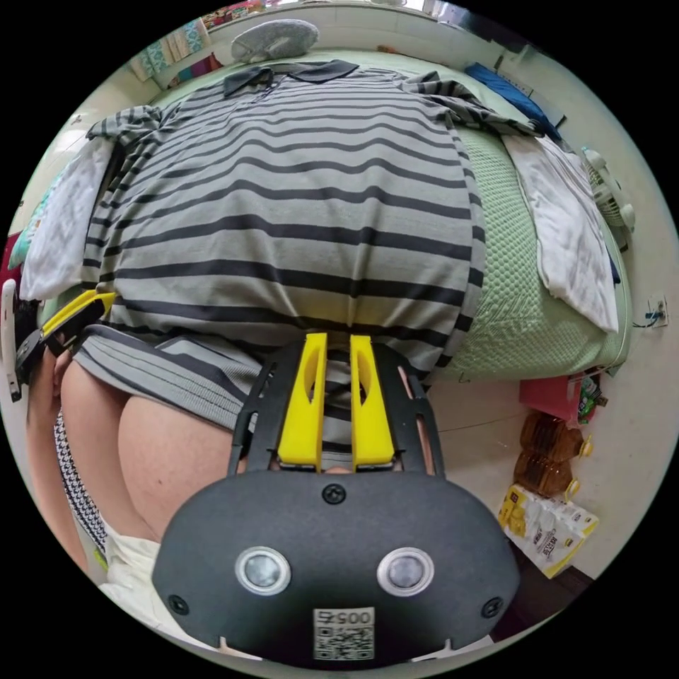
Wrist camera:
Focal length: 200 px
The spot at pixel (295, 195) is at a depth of 4.8in.
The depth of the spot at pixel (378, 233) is 4.6in.
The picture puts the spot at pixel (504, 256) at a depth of 4.6in.
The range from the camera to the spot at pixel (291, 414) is 2.9in.
